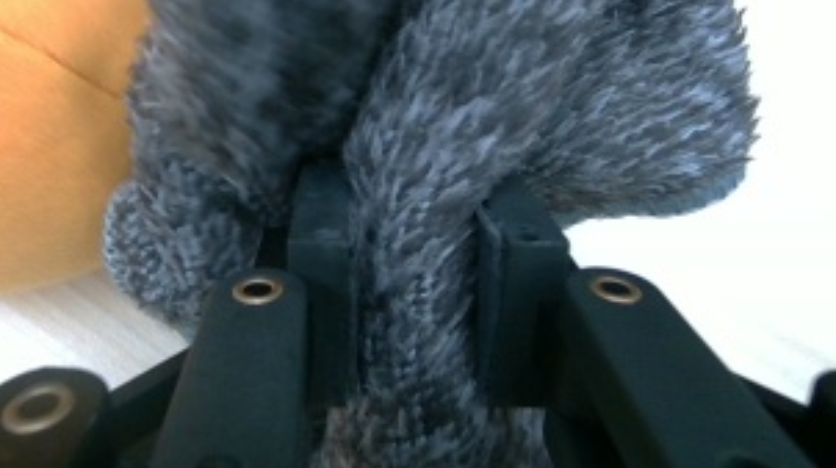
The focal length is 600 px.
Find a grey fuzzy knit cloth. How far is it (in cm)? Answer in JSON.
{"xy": [427, 31], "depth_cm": 7.8}
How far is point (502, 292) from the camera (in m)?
0.075
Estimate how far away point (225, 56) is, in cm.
8.1
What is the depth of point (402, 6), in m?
0.080
